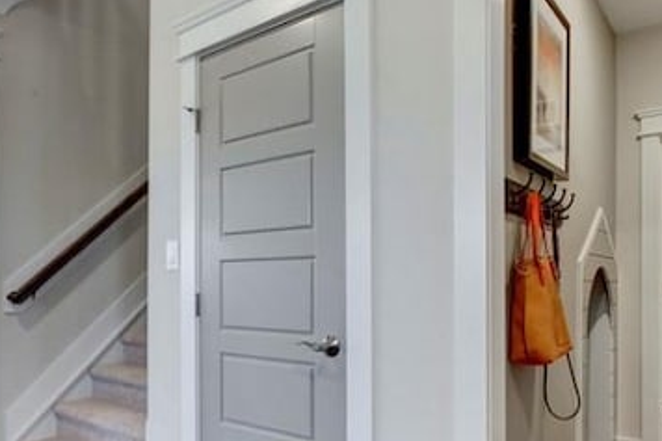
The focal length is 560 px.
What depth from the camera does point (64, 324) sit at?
319 centimetres

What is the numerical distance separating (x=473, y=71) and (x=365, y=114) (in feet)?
1.11

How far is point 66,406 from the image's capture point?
305 cm

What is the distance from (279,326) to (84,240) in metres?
1.84

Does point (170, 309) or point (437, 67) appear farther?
point (170, 309)

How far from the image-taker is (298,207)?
6.30ft

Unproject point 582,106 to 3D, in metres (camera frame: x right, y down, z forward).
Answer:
(1.30, -0.57, 3.11)

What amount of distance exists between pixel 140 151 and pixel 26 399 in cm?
173

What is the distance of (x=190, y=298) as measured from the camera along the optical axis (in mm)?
2190

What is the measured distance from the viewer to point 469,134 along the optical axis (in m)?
1.54

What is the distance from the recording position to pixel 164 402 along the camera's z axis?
2.25 meters

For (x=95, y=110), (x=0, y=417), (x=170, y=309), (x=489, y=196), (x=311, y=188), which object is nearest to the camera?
(x=489, y=196)

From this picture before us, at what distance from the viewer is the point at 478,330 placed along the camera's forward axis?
1469 mm

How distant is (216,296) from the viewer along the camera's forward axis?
83.6 inches

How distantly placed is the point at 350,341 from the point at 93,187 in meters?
2.43

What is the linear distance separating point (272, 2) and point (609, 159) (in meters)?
2.58

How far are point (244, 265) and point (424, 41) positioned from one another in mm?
961

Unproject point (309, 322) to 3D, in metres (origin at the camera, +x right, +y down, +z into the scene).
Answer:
(-0.08, 0.35, 1.85)

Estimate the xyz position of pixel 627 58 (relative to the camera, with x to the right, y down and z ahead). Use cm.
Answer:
(192, -104, 396)

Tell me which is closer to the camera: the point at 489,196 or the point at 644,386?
the point at 489,196

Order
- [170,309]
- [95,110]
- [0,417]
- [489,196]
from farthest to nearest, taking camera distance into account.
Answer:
[95,110] > [0,417] > [170,309] > [489,196]

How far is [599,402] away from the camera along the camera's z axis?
3.47m
